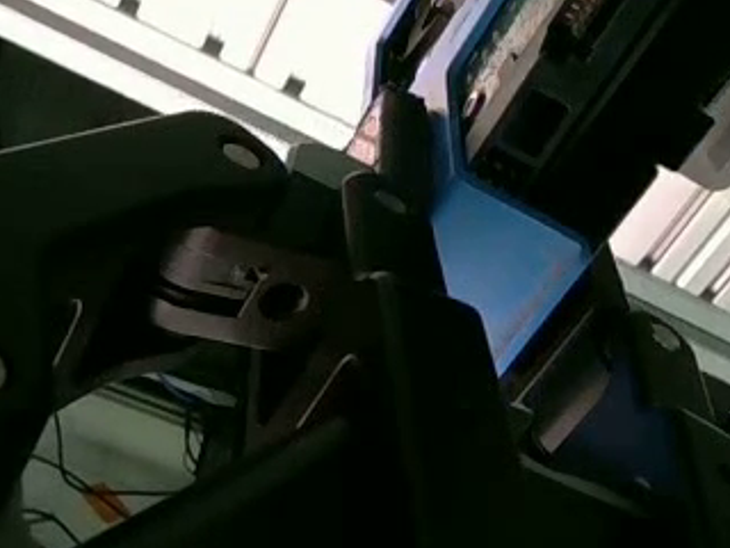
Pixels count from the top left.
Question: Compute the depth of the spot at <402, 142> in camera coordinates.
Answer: 14.0 cm

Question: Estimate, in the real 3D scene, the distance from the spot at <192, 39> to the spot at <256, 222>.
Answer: 31.9 cm

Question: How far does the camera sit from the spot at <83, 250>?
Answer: 9.0 cm

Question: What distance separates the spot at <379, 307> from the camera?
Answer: 9.2 cm

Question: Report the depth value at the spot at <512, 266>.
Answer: 13.4 cm

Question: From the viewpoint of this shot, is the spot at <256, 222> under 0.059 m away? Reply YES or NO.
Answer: NO

